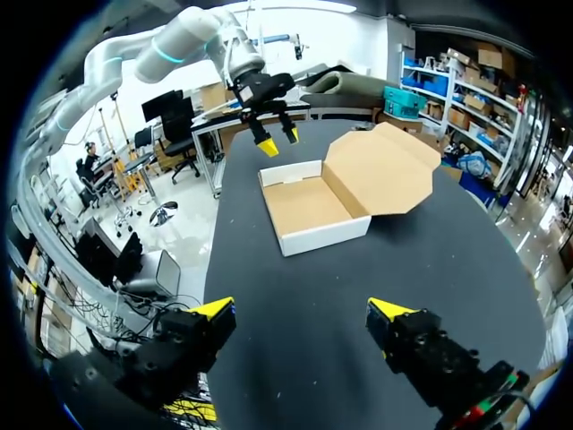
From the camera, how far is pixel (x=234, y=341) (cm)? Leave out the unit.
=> 19.5
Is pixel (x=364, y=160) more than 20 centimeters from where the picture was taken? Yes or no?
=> yes
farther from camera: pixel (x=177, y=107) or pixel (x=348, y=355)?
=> pixel (x=177, y=107)
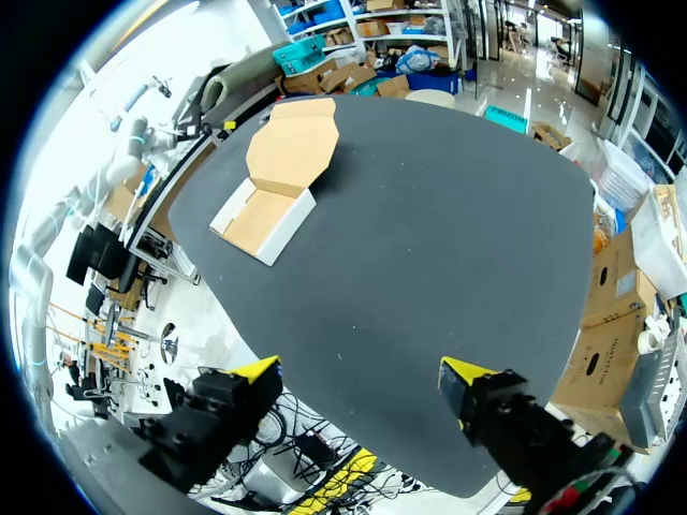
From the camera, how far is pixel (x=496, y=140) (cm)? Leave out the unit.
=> 35.9
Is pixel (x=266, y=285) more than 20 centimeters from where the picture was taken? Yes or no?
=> yes
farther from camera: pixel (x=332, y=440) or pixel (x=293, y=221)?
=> pixel (x=332, y=440)
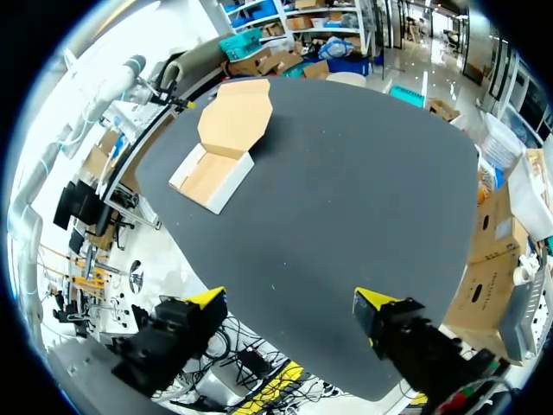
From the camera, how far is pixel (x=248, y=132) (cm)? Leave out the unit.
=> 35.2
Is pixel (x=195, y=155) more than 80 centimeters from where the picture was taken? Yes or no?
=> no
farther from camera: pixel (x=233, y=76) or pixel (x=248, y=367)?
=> pixel (x=233, y=76)
